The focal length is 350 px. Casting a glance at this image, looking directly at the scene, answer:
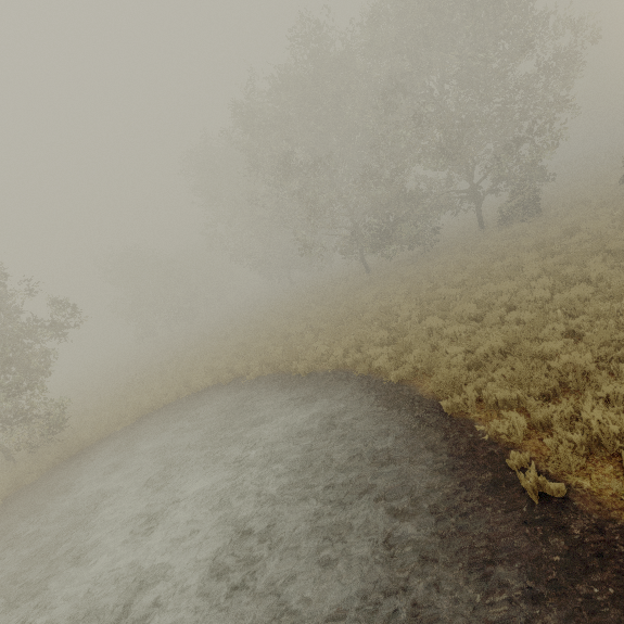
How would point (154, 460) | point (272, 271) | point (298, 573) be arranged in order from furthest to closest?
point (272, 271) > point (154, 460) > point (298, 573)

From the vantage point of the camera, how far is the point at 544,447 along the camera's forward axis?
528 centimetres

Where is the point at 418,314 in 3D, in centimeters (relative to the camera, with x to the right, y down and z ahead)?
(388, 9, 1255)

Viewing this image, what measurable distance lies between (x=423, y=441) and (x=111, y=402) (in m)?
18.9

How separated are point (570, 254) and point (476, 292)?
3.88 m

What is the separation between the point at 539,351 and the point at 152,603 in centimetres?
840

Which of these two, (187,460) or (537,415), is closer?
(537,415)

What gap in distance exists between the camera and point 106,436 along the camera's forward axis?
51.5ft

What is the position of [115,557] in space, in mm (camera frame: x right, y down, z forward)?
(-4131, 5174, 7318)

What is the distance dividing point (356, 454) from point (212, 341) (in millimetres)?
21330

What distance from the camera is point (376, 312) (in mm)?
16333

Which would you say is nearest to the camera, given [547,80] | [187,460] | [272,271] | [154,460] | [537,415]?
[537,415]

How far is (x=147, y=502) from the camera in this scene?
8.88 metres

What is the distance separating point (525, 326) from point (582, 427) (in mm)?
3788

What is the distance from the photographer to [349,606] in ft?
14.1

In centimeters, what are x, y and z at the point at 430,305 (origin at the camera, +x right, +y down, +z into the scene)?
(472, -24, 1371)

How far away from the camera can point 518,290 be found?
11089mm

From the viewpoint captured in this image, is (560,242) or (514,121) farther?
(514,121)

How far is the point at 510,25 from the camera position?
16326mm

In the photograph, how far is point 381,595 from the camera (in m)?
4.27

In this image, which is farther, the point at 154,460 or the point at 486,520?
the point at 154,460

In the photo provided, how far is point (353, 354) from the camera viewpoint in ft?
39.2
